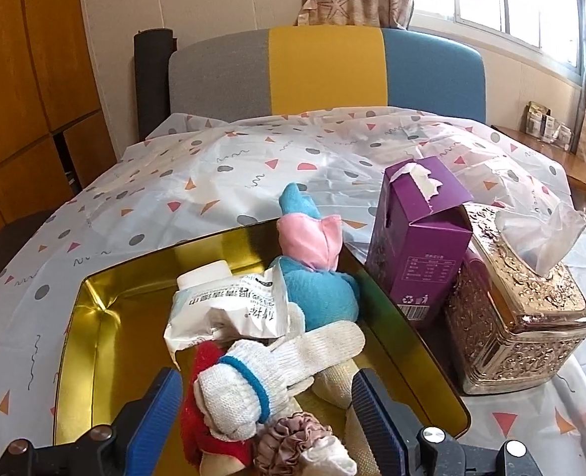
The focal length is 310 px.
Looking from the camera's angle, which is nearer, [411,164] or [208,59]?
[411,164]

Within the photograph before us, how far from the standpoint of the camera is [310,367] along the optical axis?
0.623 feet

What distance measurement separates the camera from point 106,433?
0.058m

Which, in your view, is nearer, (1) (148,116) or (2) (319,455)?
(2) (319,455)

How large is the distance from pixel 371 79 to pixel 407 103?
5.55 inches

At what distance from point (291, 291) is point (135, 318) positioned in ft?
0.620

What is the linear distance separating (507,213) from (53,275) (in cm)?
62.7

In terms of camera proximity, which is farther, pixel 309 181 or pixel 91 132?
pixel 91 132

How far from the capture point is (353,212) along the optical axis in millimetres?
462

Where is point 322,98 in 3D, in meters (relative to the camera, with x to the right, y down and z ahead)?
(0.103, -0.467, 0.943)

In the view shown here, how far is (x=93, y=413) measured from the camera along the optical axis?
198mm

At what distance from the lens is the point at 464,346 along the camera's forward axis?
219mm

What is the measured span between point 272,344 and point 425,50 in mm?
1085

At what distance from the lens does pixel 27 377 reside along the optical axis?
22.3 cm

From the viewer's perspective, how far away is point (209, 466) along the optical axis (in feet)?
0.496

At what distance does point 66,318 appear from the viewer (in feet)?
0.991

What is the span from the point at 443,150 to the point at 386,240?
493mm

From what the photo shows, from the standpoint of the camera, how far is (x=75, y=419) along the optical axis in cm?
16.8

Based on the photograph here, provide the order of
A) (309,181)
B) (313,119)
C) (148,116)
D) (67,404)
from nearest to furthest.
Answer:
1. (67,404)
2. (309,181)
3. (313,119)
4. (148,116)

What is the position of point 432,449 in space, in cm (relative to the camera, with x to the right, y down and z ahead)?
(3.9, 5.3, 6.0)

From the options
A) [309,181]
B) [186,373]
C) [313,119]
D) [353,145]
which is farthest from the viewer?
[313,119]

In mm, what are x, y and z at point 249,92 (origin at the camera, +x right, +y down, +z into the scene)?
(-134, -502, 958)

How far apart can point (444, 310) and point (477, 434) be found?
12.2cm
